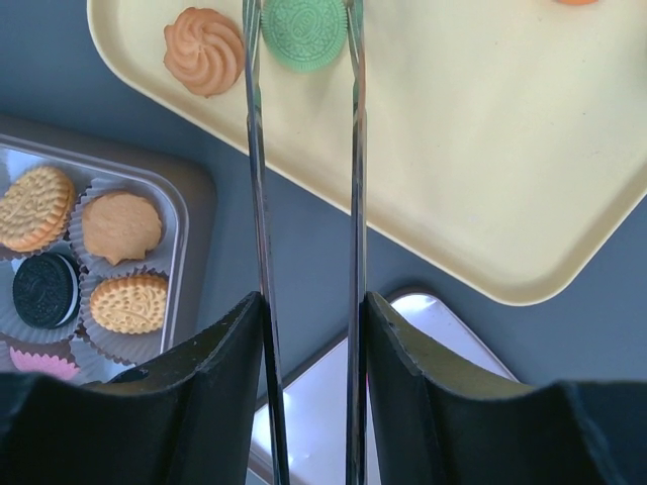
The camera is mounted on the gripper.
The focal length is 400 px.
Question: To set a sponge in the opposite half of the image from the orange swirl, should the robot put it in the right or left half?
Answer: Right.

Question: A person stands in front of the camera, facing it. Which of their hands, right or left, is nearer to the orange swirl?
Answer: Right.

